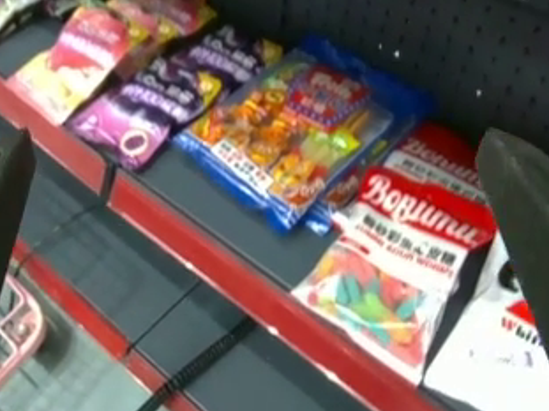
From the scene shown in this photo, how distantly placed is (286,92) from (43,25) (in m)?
0.365

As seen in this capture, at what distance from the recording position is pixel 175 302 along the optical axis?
38.50 inches

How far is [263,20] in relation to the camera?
75.9 cm

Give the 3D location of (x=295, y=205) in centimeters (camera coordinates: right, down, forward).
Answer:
(1.9, 0.0, 55.4)

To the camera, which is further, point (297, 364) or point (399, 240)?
point (297, 364)

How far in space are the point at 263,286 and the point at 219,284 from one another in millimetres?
51

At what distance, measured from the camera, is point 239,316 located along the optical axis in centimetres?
96.8

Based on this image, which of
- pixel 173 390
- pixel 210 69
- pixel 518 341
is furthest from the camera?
pixel 173 390

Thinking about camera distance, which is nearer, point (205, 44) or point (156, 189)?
point (156, 189)

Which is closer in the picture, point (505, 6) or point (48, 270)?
point (505, 6)

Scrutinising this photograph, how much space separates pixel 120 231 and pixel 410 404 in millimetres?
675

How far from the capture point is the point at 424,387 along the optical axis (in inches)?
19.99

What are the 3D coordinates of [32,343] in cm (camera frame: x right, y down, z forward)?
(-38.4, 22.0, 90.7)

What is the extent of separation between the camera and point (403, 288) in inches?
20.62

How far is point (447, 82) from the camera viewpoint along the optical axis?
64.9cm

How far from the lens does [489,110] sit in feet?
2.109

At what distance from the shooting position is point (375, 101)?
643 mm

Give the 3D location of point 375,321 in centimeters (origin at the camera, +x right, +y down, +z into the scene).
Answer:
(8.3, 9.8, 51.5)

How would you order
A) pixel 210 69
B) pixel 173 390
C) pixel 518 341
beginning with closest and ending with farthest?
pixel 518 341, pixel 210 69, pixel 173 390

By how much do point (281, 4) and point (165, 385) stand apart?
1.915ft

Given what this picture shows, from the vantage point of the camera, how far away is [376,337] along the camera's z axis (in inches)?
20.15

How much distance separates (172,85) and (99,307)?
459 millimetres

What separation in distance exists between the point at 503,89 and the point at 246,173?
0.909 ft
